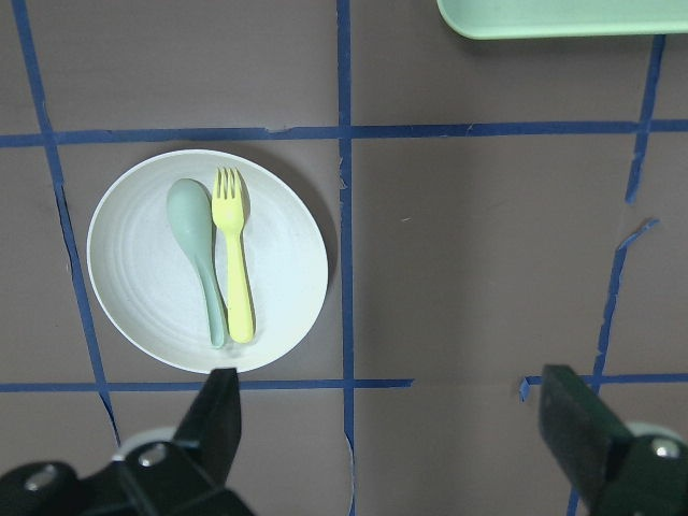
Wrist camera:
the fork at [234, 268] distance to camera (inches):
16.8
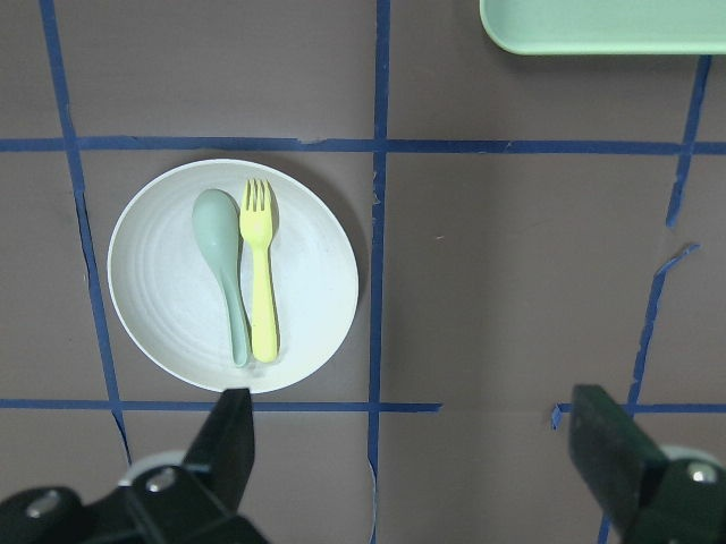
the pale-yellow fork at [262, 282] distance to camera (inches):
17.0
